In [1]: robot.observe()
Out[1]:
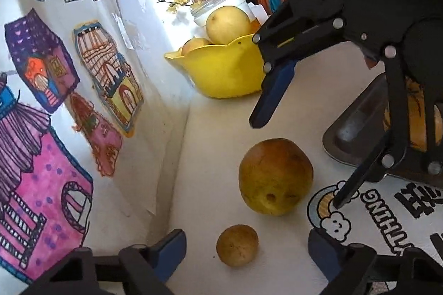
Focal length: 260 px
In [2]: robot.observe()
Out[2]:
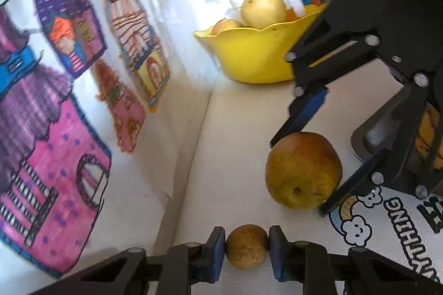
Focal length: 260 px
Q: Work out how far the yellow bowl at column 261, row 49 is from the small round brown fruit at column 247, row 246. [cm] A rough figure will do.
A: 26 cm
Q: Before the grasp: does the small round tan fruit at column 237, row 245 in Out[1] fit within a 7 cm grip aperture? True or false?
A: true
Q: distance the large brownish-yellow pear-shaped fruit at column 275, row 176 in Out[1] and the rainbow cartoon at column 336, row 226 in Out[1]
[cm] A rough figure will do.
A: 6 cm
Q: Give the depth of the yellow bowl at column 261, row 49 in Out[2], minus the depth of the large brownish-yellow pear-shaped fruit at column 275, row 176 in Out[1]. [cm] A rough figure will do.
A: 15 cm
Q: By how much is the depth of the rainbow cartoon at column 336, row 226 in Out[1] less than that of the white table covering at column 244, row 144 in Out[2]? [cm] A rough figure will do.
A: 10 cm
